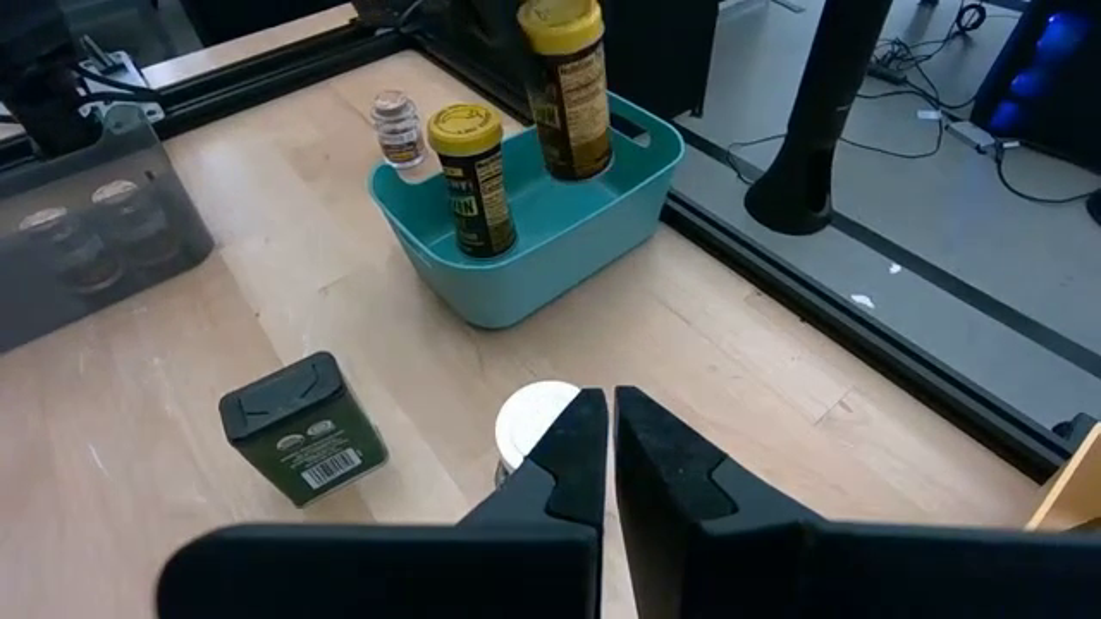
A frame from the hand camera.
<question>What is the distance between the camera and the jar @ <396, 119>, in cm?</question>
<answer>48.9 cm</answer>
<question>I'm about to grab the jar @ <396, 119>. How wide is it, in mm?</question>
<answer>37 mm</answer>
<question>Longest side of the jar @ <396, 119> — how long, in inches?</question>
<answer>2.7 in</answer>
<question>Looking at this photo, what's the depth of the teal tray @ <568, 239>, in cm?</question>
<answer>35.0 cm</answer>
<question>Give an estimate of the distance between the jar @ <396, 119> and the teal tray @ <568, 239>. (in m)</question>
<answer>0.238 m</answer>
